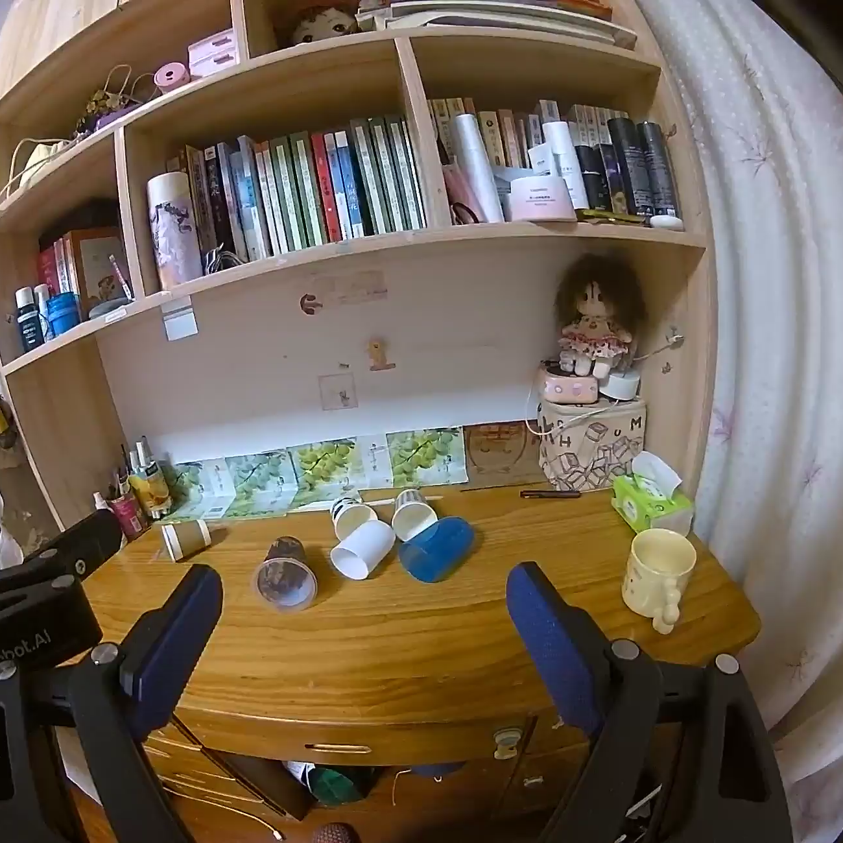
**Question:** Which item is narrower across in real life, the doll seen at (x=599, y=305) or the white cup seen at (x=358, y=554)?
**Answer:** the white cup

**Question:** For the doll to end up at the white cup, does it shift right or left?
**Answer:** left

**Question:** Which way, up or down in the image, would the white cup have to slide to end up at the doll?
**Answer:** up

